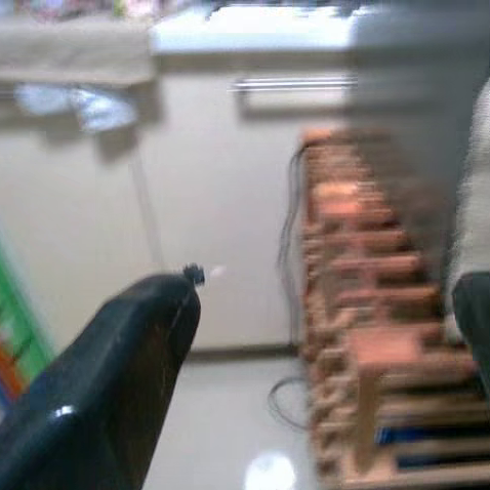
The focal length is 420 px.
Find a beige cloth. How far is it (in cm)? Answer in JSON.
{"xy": [99, 50], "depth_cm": 61.4}
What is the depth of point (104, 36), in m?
0.60
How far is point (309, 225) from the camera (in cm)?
79.8
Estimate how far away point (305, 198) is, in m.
0.80
